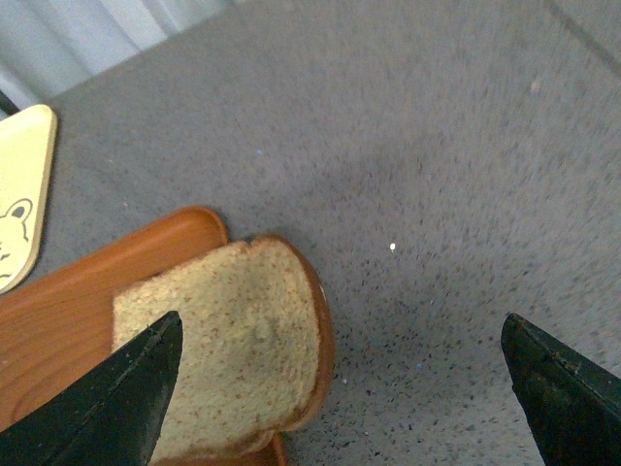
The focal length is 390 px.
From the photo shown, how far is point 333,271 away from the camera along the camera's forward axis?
0.23 metres

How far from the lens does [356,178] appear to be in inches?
10.11

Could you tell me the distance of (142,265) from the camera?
0.28 m

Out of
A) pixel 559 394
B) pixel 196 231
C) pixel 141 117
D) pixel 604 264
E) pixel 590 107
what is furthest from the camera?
pixel 141 117

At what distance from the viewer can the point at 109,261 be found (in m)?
0.29

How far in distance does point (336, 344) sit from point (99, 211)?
0.24 meters

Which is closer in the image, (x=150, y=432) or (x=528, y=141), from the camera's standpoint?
(x=150, y=432)

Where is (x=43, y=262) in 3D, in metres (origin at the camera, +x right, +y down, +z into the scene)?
(-0.228, 0.021, 0.326)

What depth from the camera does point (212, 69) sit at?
360mm

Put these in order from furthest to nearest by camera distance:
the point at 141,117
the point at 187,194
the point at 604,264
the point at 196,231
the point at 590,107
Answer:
the point at 141,117 > the point at 187,194 > the point at 196,231 > the point at 590,107 > the point at 604,264

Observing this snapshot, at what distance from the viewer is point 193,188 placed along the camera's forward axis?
0.990 feet

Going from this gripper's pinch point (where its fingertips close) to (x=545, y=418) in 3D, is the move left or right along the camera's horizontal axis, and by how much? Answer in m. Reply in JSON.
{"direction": "right", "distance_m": 0.043}

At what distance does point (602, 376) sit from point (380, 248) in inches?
6.22

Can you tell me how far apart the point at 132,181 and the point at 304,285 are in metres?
0.22

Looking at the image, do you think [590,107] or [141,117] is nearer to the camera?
[590,107]

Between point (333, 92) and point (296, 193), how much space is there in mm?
90

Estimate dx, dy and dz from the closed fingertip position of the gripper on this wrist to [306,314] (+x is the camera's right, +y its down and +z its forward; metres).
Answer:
(-0.010, 0.015, 0.087)

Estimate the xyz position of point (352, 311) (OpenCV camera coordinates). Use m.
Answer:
(0.024, 0.042, 0.221)

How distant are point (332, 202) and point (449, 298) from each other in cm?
9.5

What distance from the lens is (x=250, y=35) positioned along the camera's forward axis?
0.36m

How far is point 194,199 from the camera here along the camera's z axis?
297mm

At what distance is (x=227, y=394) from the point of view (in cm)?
19.3

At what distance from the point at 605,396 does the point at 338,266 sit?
0.557 feet

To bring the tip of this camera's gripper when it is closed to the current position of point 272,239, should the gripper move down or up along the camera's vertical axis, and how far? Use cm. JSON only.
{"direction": "up", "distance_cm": 2.2}

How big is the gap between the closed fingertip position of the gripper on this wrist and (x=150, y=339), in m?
0.05

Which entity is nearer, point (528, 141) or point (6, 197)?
point (528, 141)

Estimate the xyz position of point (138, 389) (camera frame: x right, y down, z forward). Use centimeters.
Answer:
(-3.5, 3.1, 7.9)
